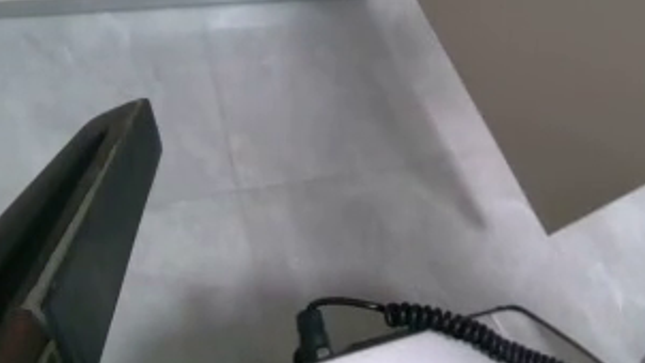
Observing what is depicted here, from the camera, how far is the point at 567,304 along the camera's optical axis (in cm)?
92.6

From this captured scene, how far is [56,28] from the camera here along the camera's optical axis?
883mm

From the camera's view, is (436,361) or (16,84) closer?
(436,361)

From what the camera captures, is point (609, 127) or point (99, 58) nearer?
point (609, 127)

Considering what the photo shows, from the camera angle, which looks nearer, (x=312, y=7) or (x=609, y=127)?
(x=609, y=127)

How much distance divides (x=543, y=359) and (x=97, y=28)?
66.5 cm

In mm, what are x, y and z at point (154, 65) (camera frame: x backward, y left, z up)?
(-905, 214, 151)

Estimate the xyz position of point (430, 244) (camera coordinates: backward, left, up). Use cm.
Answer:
(-91.1, -14.4, -8.2)

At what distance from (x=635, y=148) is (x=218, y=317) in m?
0.488

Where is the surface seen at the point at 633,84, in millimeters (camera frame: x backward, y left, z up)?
(-606, -283, 88)

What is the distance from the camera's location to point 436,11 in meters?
0.842

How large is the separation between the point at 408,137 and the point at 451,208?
115mm

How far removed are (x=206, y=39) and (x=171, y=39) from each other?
45 millimetres

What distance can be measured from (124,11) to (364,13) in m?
0.336

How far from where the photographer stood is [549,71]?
699 mm

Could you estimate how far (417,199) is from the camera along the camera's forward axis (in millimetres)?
931

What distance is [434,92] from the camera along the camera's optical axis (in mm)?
999

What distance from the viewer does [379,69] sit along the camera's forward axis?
3.254 ft

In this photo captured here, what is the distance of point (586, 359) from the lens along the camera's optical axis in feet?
2.096

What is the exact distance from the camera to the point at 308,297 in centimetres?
84.9

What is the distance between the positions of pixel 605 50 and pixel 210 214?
0.488 meters
